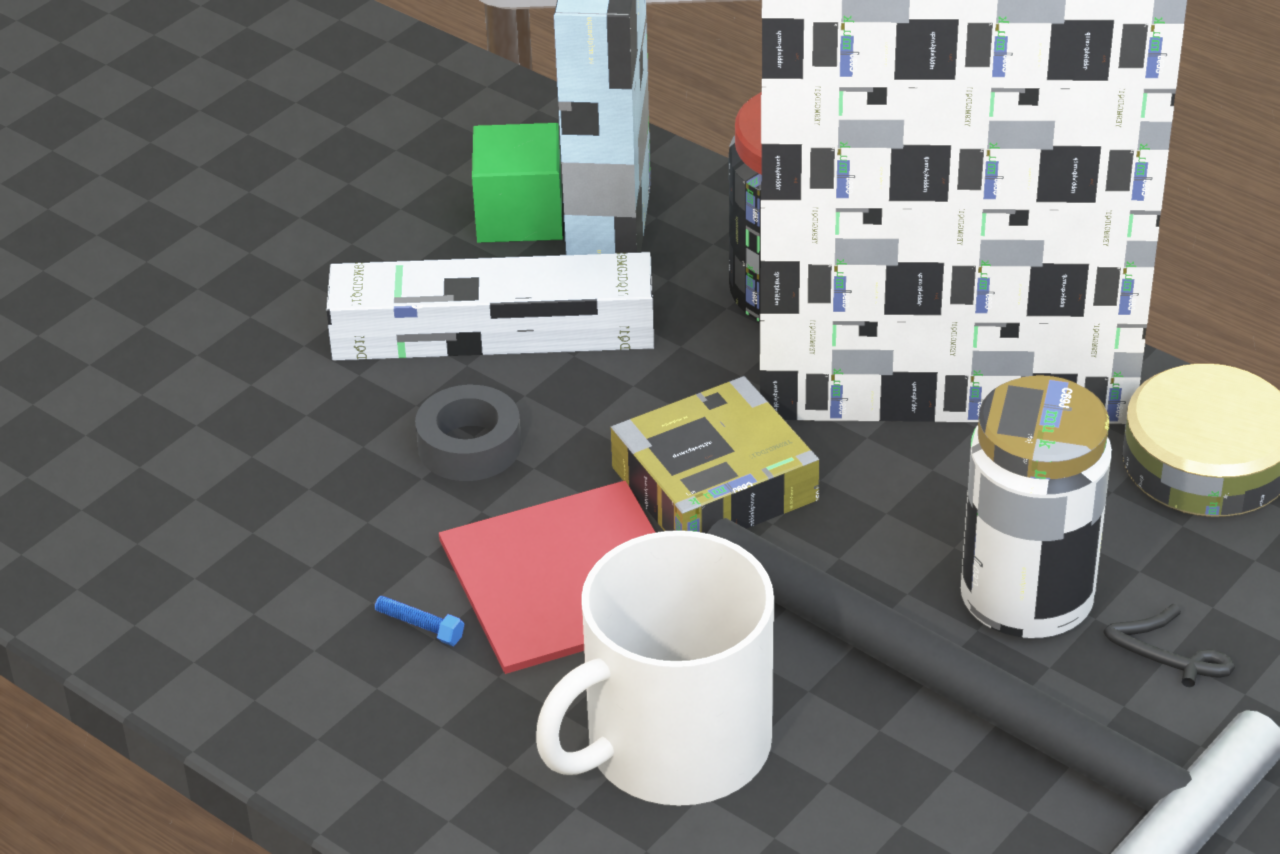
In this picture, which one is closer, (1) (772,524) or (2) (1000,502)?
(2) (1000,502)

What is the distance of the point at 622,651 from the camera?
1.226 meters

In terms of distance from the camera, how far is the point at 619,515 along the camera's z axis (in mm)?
1416

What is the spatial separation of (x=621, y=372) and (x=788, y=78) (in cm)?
23.5

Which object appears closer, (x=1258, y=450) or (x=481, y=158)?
(x=1258, y=450)

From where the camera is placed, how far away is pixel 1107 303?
1412mm

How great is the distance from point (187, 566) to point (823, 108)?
38.6 cm

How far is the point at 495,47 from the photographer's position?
2.561 metres

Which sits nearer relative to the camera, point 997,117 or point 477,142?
point 997,117

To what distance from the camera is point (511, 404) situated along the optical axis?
146.0 centimetres

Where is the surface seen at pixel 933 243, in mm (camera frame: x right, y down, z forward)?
(144, -90, 1392)

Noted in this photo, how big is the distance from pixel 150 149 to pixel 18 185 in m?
0.080

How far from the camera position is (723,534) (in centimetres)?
137.4

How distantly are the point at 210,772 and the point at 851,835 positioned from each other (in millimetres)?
295

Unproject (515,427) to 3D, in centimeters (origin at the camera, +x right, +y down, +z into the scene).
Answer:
(-6.4, 0.0, 144.6)

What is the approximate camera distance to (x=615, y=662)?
1232 millimetres

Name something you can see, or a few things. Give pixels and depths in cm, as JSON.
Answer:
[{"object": "box", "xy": [490, 306], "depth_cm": 149.7}]

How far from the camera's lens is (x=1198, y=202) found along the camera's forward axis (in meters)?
3.003
